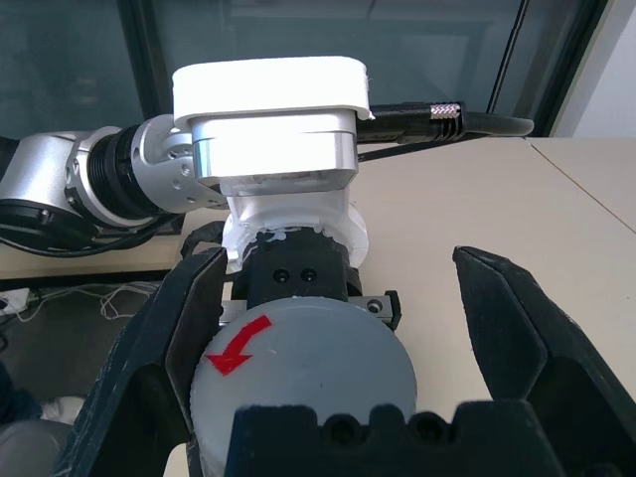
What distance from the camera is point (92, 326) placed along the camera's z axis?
1095 mm

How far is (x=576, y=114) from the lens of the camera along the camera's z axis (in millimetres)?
1313

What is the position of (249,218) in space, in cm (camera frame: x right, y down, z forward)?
(-2.7, -0.9, 16.8)

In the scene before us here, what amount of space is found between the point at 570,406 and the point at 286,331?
0.062 m

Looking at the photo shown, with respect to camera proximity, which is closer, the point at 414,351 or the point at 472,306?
the point at 472,306

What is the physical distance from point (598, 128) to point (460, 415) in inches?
63.35

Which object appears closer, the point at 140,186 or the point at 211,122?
the point at 211,122

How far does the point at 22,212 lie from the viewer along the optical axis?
253mm

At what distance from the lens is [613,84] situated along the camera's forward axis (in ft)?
4.021

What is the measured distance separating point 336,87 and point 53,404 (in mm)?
1089

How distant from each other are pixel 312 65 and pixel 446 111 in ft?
0.252

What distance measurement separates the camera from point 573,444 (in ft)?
0.236

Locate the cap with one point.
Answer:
[299, 373]

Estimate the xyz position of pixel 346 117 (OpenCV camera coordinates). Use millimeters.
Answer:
(12, -41, 133)

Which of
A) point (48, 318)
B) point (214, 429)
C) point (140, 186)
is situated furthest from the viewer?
point (48, 318)

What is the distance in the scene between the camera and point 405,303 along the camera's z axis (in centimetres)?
35.4

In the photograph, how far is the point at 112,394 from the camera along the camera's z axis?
0.224 ft

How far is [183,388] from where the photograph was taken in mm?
83
